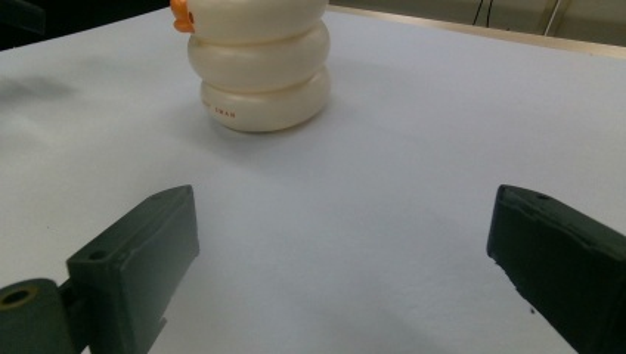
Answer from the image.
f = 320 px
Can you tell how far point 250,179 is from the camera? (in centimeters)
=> about 20.1 centimeters
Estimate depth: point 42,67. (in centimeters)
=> about 37.3 centimeters
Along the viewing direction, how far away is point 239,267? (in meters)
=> about 0.154 meters
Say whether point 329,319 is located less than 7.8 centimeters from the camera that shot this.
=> nope
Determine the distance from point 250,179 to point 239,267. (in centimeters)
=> about 6.3 centimeters
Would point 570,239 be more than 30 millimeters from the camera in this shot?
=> yep
